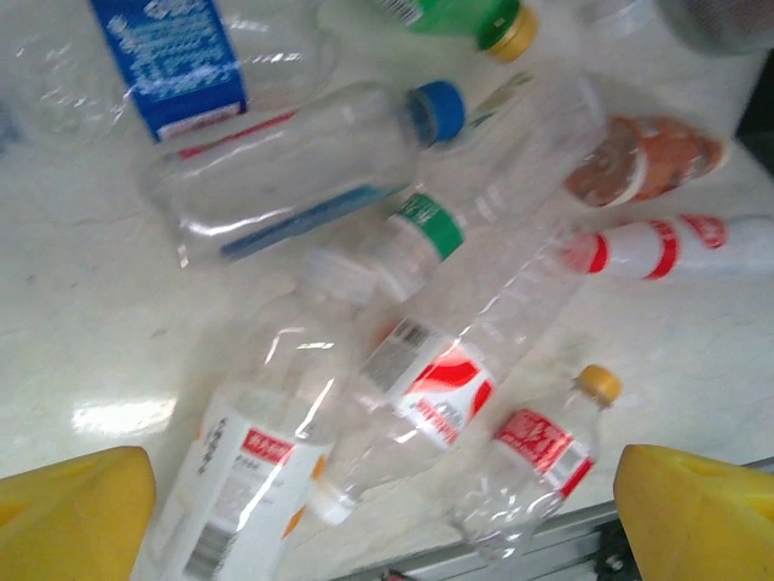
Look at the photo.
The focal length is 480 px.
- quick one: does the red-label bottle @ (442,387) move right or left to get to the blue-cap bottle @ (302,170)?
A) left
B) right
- A
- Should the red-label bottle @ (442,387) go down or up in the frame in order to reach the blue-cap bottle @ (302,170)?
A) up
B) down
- A
